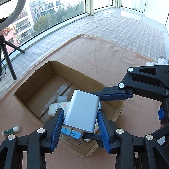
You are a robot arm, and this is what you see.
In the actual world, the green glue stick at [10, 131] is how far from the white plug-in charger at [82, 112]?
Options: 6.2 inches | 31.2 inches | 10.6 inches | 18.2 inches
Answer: 10.6 inches
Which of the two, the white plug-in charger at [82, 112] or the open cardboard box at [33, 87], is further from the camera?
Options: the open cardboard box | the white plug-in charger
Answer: the open cardboard box
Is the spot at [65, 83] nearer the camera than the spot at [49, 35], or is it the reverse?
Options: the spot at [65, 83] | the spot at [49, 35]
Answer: the spot at [65, 83]
